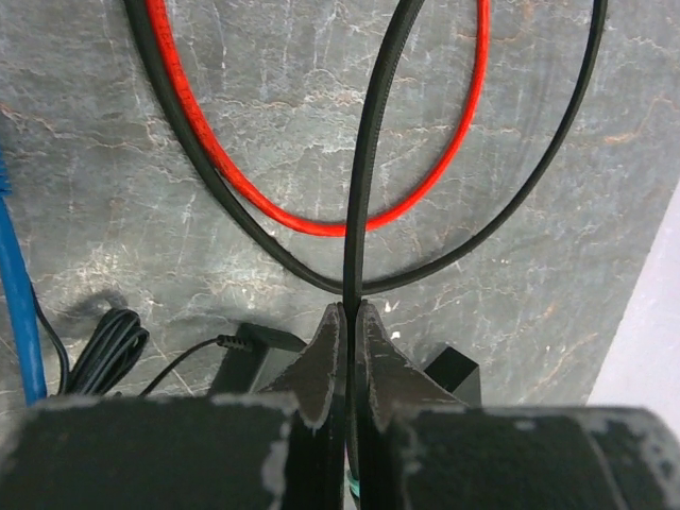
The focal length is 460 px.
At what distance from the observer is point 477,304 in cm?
35.1

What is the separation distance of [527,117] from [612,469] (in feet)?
1.05

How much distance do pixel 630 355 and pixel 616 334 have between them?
0.113 ft

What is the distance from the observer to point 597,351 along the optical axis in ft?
2.01

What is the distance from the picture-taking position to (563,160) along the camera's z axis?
0.37 meters

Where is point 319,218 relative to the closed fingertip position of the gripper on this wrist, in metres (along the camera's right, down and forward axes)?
(-0.014, -0.037, 0.074)

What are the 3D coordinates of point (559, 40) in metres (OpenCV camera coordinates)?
(0.149, -0.146, 0.306)

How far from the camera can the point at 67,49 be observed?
141 millimetres

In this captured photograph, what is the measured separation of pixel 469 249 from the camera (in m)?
0.30

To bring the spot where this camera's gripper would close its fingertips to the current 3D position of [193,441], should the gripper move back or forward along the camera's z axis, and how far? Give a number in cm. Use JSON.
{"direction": "back", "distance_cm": 11.7}

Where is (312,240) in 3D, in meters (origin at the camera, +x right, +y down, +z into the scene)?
(-0.013, -0.007, 0.226)

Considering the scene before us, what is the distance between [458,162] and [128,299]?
0.648 ft

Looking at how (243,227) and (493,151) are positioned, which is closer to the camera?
(243,227)

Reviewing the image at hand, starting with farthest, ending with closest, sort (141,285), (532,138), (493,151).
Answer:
(532,138), (493,151), (141,285)

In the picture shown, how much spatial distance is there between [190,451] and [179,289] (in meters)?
0.17

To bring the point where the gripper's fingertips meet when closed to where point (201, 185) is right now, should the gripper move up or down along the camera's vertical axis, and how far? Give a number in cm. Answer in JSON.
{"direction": "up", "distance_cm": 4.6}

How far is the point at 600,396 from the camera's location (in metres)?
0.67

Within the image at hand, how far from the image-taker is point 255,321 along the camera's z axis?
0.22 meters

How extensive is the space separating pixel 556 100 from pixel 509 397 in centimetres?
28.9

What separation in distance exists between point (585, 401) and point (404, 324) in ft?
1.67

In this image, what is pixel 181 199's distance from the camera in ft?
0.58

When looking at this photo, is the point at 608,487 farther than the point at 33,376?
No

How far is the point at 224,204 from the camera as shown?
18.7 cm

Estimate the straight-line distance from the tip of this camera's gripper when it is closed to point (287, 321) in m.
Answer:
0.09

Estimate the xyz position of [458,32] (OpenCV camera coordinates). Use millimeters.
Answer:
(63, -119, 242)

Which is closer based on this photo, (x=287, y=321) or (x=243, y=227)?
(x=243, y=227)

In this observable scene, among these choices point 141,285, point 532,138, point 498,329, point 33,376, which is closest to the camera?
point 33,376
